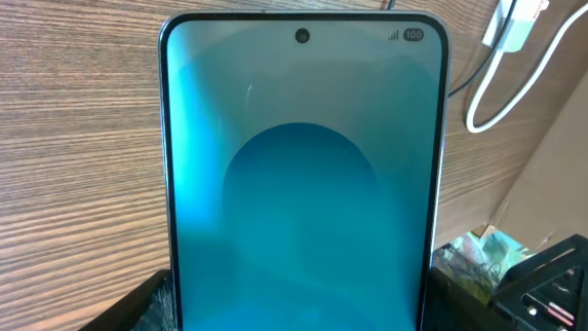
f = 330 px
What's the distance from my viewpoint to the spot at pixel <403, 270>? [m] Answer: 0.088 meters
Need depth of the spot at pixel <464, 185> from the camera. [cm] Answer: 55.6 centimeters
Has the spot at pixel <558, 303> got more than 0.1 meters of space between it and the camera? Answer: yes
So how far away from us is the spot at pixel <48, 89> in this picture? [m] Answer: 0.162 meters
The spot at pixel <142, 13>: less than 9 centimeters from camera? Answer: no
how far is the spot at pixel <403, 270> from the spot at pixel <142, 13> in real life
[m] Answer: 0.168 meters
